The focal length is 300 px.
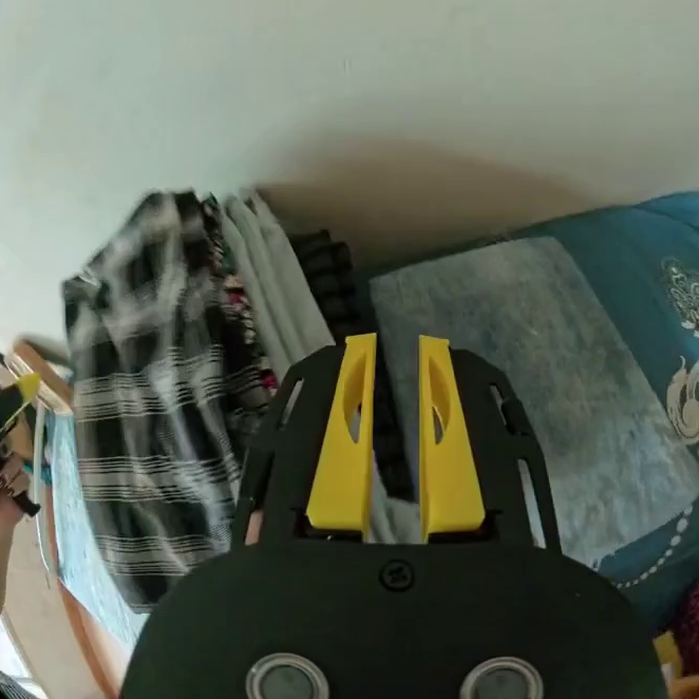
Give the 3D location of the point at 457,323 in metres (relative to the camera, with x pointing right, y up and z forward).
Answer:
(0.128, 0.031, 0.336)

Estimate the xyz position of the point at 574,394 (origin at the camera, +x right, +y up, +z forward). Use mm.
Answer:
(250, -52, 267)

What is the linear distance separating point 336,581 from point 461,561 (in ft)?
0.078

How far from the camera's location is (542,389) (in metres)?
0.281

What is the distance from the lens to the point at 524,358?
299 mm

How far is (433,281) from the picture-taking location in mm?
368

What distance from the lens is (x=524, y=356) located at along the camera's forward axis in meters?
0.300

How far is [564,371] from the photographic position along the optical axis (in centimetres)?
28.0

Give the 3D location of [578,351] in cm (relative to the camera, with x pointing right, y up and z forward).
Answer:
(26.9, -0.2, 28.3)

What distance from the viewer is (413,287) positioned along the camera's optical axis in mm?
372

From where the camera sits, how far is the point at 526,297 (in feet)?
1.067

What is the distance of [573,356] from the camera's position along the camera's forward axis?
0.283m

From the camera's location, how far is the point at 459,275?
0.362 metres
